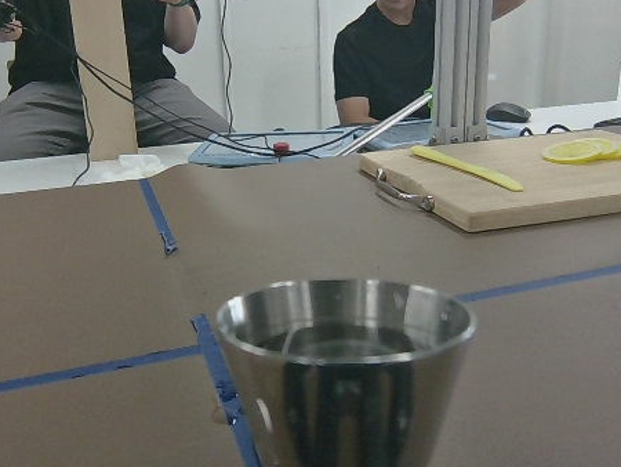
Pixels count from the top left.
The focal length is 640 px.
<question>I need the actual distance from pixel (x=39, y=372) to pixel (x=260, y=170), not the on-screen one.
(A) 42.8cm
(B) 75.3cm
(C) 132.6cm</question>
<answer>A</answer>
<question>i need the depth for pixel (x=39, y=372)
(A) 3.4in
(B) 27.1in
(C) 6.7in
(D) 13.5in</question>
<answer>D</answer>
